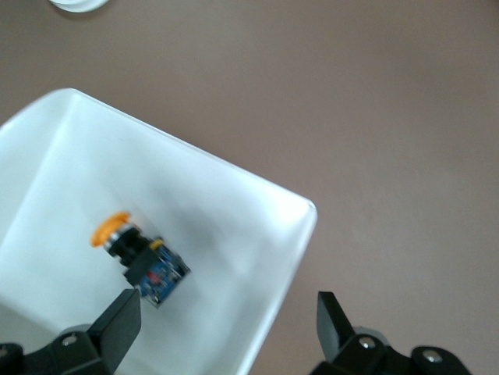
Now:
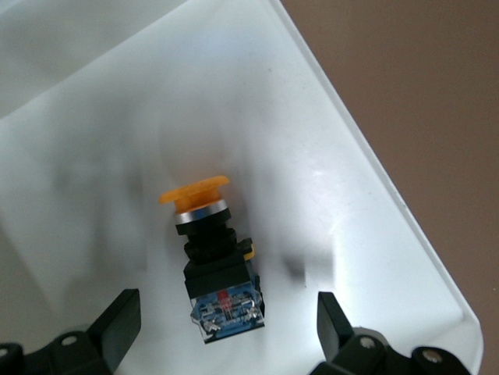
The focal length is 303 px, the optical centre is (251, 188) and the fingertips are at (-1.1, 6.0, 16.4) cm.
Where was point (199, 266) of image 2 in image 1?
[130, 267]
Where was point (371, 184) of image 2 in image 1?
[204, 162]
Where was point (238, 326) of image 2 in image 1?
[169, 288]
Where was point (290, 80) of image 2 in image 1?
[135, 138]
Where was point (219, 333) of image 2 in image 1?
[161, 298]
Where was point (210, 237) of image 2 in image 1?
[128, 247]
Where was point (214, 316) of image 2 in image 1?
[152, 290]
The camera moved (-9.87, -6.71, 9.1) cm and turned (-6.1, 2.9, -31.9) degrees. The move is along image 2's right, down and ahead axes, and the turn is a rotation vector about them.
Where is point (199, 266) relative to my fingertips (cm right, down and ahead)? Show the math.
Same point in image 1: (130, 267)
Lens distortion: small
Corrected for the turn = (130, 267) rotated by (6.1, -2.9, 31.9) degrees = (99, 156)
Parallax in y = 156 - 266 = -110 px
Pixels from centre = 156 - 188 = -32 px
Depth = (focal length * move down - pixels from centre * move ahead) / parallax = (303 * (-6.71) - (-32) * 9.1) / (-110) = (-2033.13 - (-291.2)) / (-110) = -1741.93 / (-110) = 15.8 cm
Right of the camera = (x - centre x) * depth / focal length = (199 - 251) * 15.8 / 303 = -2.7 cm
Down from the camera = (y - centre y) * depth / focal length = (266 - 188) * 15.8 / 303 = 4.1 cm
Offset = (right, down, depth) - fingertips = (-2.7, 4.1, 15.8) - (-1.1, 6.0, 16.4) = (-1.6, -1.9, -0.6) cm
Between the fingers? no
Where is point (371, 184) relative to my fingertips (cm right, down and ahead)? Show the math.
Same point in image 1: (204, 162)
Lens distortion: small
Corrected for the turn = (204, 162) rotated by (6.1, -2.9, 31.9) degrees = (218, 105)
Parallax in x = 218 - 371 = -153 px
Pixels from centre = 218 - 251 = -33 px
Depth = (focal length * move right - pixels from centre * move ahead) / parallax = (303 * (-9.87) - (-33) * 9.1) / (-153) = (-2990.61 - (-300.3)) / (-153) = -2690.31 / (-153) = 17.6 cm
Right of the camera = (x - centre x) * depth / focal length = (371 - 251) * 17.6 / 303 = 7.0 cm
Down from the camera = (y - centre y) * depth / focal length = (184 - 188) * 17.6 / 303 = -0.2 cm
Offset = (right, down, depth) - fingertips = (7.0, -0.2, 17.6) - (-1.1, 6.0, 16.4) = (8.1, -6.2, 1.2) cm
Between the fingers? no
